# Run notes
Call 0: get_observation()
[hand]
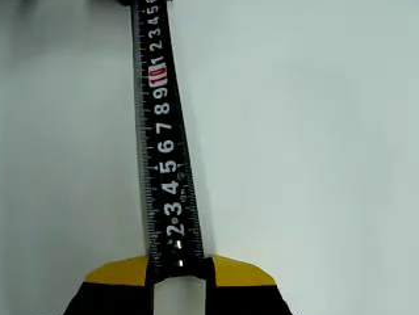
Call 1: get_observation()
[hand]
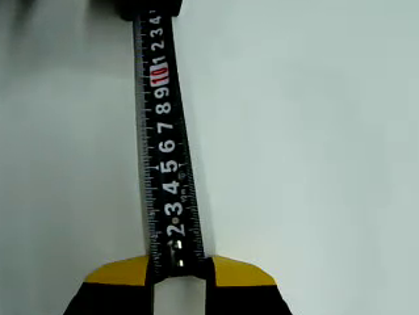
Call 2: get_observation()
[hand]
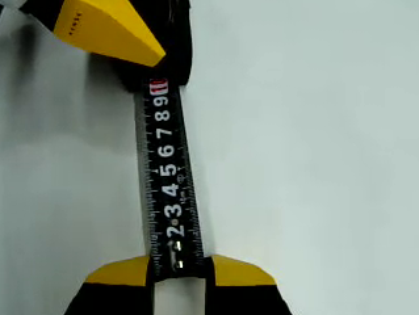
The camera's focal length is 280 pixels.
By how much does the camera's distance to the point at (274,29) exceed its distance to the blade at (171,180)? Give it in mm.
The point at (274,29) sits 56 mm further back.

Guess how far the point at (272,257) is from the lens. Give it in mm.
Roughly 136 mm from the viewpoint.

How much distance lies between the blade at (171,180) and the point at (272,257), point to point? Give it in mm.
About 67 mm, straight-line.

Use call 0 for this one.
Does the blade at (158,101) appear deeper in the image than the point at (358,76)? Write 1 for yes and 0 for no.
0

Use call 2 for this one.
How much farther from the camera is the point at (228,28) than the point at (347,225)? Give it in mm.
Something like 36 mm.

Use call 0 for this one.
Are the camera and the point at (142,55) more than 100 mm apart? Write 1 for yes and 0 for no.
1

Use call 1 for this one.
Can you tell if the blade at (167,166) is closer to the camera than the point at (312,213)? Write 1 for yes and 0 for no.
1

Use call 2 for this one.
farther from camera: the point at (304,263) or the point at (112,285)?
The point at (304,263) lies farther out.

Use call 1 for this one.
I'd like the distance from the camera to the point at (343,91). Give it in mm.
I'd estimate 158 mm.

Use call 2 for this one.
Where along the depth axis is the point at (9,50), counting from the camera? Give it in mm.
About 173 mm.

